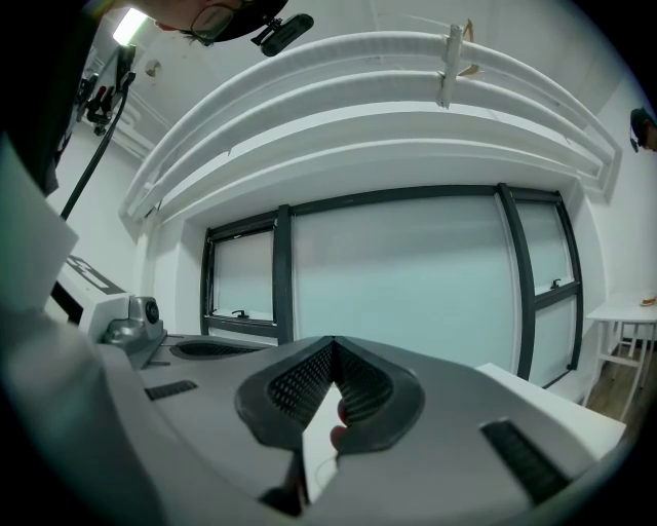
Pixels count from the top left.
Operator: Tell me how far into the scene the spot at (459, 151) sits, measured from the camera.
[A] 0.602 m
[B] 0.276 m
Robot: [A]
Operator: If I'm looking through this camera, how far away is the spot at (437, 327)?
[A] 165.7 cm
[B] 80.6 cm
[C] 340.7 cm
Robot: [B]
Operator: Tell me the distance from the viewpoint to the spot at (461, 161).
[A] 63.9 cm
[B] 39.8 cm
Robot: [A]
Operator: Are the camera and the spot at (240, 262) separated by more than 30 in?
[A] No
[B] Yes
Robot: [B]
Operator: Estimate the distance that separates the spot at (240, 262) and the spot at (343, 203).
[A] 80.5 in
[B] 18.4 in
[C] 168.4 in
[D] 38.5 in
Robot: [D]
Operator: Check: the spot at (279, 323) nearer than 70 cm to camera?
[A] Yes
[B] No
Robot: [B]
